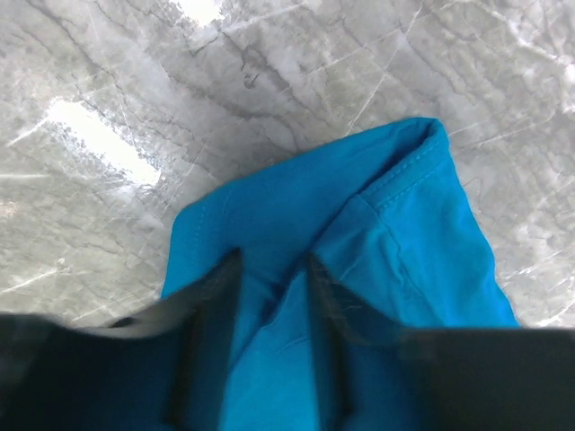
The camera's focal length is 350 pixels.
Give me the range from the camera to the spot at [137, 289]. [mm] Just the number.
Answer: 151
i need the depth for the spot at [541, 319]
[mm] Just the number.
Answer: 200
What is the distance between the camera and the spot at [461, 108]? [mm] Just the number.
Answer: 141
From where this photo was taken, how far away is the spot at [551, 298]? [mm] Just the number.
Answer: 194
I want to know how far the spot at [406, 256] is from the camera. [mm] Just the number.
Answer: 161
